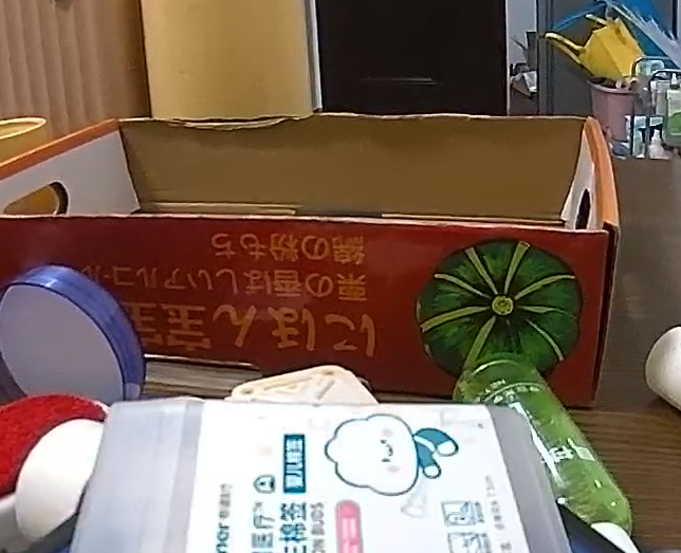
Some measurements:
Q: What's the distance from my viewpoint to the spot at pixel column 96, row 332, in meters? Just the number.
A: 0.262
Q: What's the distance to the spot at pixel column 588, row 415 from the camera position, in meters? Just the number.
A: 0.283
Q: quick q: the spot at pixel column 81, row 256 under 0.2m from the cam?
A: No.
